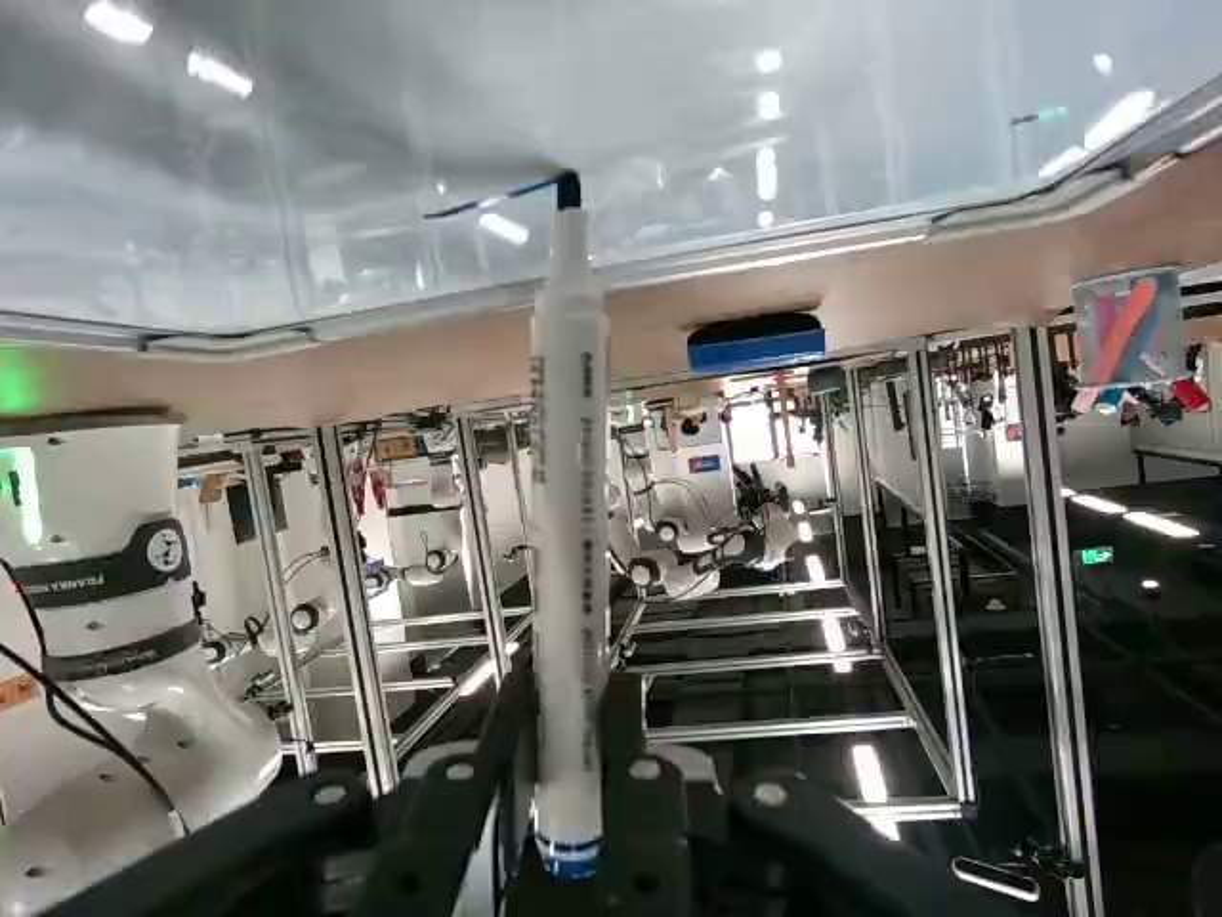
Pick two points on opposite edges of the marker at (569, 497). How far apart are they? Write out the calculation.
Physical span ~ 13.4 cm
Edge pixels: (568, 172), (571, 877)
Span in pixels = sqrt((571 - 568)**2 + (877 - 172)**2) = 705 px
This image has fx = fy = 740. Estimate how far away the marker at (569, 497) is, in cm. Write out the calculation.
Distance from the camera = focal length * physical span / span in pixels = 740 * 13.4 / 705 = 14.1 cm
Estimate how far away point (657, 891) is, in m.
0.08
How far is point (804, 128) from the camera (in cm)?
13.9
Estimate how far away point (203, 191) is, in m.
0.13
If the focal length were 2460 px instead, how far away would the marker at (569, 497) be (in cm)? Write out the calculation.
Distance from the camera = focal length * physical span / span in pixels = 2460 * 13.4 / 705 = 46.8 cm
